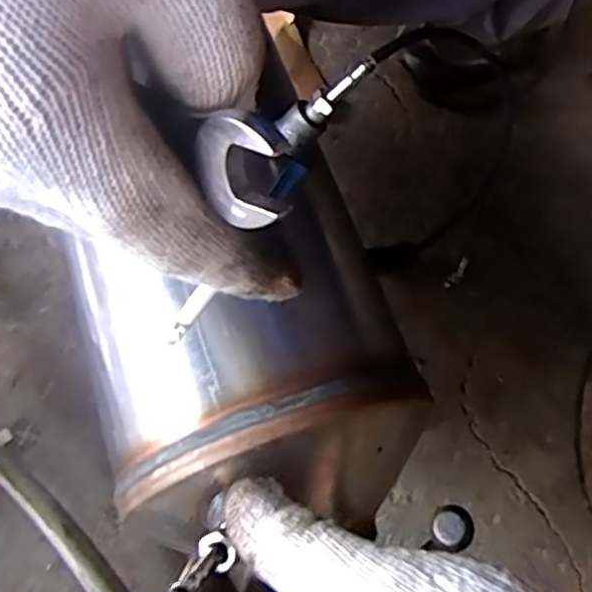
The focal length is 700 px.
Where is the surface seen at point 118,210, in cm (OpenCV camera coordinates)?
(-3.8, -1.9, 15.6)

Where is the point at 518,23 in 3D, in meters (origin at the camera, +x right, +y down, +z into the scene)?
(0.158, -0.193, 0.473)

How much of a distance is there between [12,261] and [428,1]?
13.73 inches

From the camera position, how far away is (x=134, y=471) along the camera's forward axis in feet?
0.982

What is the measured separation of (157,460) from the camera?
0.948 feet

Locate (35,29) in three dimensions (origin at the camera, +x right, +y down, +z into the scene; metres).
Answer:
(-0.048, -0.050, 0.131)

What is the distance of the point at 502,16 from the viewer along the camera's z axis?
1.536ft

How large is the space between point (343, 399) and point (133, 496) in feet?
0.309

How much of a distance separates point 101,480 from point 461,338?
25.4 centimetres

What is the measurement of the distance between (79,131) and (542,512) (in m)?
0.405

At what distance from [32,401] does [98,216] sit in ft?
1.193

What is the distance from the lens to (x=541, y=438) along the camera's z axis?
1.533 ft

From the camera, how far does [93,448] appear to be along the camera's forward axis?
18.32 inches

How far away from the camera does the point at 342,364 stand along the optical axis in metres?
0.293

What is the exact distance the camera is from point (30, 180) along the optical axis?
0.482 feet

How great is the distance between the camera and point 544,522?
448mm

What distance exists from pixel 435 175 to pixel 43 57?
449 millimetres

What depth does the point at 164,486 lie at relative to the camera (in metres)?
0.286
